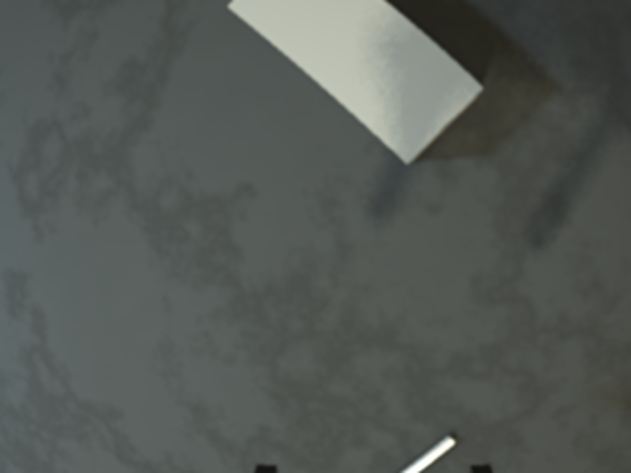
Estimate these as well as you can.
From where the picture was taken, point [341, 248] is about 19.0cm away.
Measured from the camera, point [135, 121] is 20.6cm away.
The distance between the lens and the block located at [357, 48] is 15.2cm.
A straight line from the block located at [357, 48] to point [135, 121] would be 11.1cm long.
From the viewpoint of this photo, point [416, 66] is 14.8cm away.
